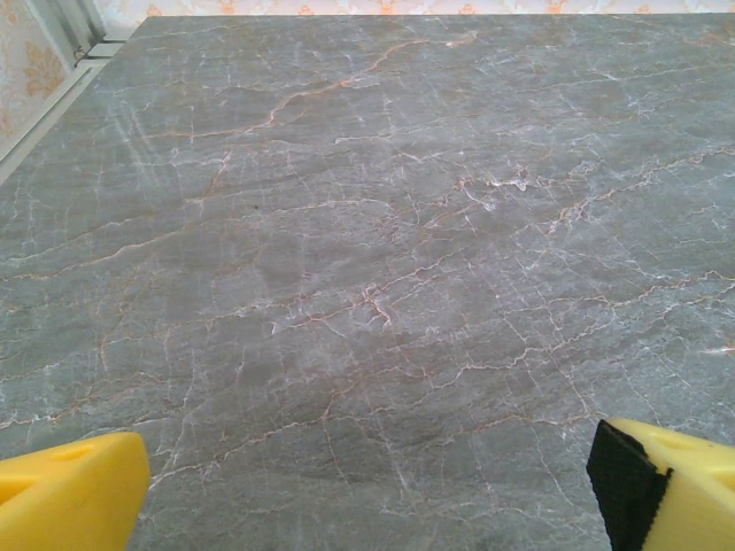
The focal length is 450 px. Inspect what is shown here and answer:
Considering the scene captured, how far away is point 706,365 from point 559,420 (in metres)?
0.066

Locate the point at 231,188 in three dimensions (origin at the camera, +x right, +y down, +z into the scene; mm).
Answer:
(-72, -49, 250)

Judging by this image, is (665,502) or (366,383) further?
(366,383)

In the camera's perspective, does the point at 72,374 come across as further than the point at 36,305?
No

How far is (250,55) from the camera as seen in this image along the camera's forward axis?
1.142 ft

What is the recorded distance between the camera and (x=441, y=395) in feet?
0.561

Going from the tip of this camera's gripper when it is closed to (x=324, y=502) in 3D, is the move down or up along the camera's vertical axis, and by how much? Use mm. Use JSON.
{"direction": "down", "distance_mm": 41}

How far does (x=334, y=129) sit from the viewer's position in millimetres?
281

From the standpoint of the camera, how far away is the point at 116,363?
0.607 feet

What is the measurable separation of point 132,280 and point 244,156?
0.100 m

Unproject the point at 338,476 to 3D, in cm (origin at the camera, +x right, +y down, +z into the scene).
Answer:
(-0.8, 6.9, 15.5)

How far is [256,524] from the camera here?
146 millimetres

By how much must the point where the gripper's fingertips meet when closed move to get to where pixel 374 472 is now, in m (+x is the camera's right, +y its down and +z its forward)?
(0.003, 0.033, 0.061)

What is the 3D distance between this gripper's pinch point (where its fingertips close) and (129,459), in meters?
0.047

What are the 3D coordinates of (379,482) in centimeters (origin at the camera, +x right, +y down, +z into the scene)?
(0.6, 7.0, 15.3)

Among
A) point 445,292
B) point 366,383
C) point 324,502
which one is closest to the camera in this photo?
point 324,502

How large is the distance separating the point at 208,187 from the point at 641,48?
32.5 centimetres

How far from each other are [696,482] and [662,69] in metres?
0.340

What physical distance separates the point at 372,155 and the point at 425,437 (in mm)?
165

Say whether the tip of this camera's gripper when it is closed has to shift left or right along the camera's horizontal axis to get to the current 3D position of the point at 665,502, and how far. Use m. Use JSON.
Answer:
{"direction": "right", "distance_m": 0.047}

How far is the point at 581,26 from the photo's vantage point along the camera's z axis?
14.00 inches

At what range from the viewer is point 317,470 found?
0.156 m

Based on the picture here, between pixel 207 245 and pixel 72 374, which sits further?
pixel 207 245

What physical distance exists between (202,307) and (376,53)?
0.806 ft

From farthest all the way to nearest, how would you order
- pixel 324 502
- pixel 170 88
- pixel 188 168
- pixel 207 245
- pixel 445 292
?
pixel 170 88, pixel 188 168, pixel 207 245, pixel 445 292, pixel 324 502

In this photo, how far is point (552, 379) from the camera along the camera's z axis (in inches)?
6.82

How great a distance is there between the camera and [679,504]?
6.9 cm
